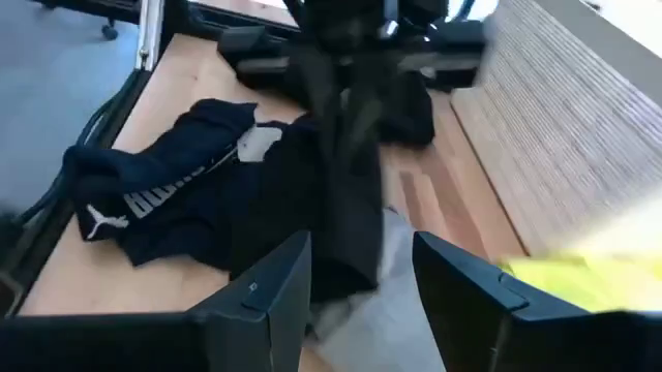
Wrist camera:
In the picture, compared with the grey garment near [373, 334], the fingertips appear higher.
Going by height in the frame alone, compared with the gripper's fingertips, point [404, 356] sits lower.
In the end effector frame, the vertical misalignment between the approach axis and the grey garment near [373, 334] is 4.6 inches down.
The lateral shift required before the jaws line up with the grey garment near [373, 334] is 0.5 inches right.
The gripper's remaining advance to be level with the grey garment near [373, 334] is 3.2 inches.
